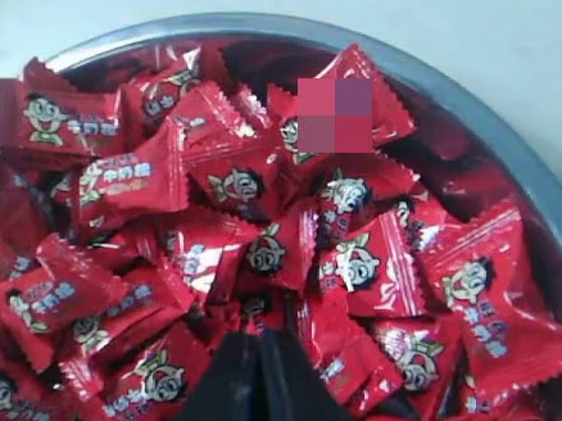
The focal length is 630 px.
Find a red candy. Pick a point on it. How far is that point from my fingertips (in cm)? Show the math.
Where the fingertips would meet: at (259, 376), depth ≈ 12.0 cm
Red candy: at (516, 347), depth ≈ 15.4 cm
Forward = object depth - fingertip depth = 15.4 - 12.0 = 3.4 cm
Right of the fingertips ≈ 6.2 cm
Down from the fingertips ≈ 0.2 cm
Total distance = sqrt(forward^2 + right^2 + down^2) = sqrt(3.4^2 + 6.2^2 + 0.2^2) = 7.1 cm
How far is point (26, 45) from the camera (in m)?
0.265
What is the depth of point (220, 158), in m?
0.178
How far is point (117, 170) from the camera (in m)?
0.186
